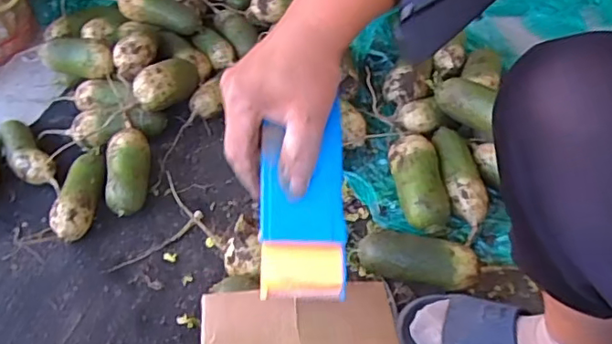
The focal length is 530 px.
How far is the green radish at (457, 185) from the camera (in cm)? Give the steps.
Edges: (439, 127), (479, 230)
Physical size ≈ 17.4 cm
Size in the image = √((479 - 439)² + (230 - 127)²) = 110 px
Distance = focal length × physical size / size in the image = 530 × 17.4 / 110 = 83.8 cm
